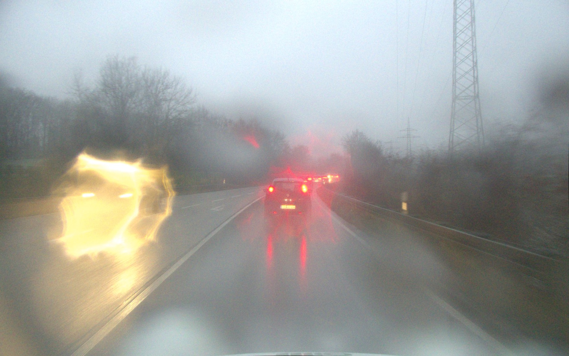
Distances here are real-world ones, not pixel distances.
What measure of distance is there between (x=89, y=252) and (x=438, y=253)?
691cm

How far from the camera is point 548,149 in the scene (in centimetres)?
1307

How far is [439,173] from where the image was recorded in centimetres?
1981

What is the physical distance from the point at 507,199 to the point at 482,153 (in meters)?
3.38

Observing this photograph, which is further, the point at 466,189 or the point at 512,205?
the point at 466,189

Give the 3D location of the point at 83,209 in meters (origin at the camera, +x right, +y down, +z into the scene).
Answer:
(-9.13, 1.44, 21.18)

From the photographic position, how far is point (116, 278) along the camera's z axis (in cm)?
721

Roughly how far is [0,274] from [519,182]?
434 inches

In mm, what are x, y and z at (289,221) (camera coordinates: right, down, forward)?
(27, 1431, 15450)

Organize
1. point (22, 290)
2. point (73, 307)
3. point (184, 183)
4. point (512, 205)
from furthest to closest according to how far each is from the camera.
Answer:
1. point (184, 183)
2. point (512, 205)
3. point (22, 290)
4. point (73, 307)

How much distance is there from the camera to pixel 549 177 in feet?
36.6

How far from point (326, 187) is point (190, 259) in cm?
4347

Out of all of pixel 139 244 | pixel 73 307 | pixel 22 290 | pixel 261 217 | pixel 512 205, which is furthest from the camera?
pixel 261 217

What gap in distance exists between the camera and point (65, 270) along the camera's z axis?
301 inches

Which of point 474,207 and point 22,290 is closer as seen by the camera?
point 22,290

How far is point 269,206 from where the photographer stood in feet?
50.7

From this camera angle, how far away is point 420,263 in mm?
8694

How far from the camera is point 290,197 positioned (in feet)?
50.7

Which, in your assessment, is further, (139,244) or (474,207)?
(474,207)

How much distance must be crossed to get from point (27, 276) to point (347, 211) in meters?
14.6

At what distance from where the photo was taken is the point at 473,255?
28.0ft

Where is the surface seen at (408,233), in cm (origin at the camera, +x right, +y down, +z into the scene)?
(333, 154, 1336)

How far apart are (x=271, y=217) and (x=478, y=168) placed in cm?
667
